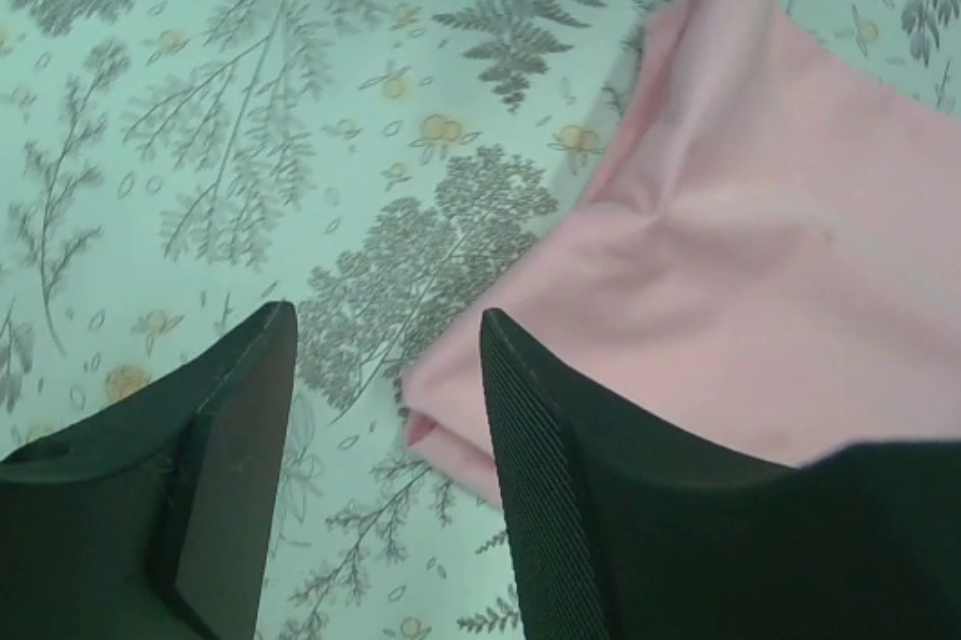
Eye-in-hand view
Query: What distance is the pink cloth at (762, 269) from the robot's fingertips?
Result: My estimate: 18.9 cm.
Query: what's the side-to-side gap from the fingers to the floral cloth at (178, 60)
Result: It's 8.8 cm left.
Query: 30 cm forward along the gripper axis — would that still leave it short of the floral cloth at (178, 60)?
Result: no
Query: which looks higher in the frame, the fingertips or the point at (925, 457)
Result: The fingertips are higher in the frame.
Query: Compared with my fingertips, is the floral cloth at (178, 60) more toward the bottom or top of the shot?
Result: The floral cloth at (178, 60) is closer to the top edge than the fingertips.
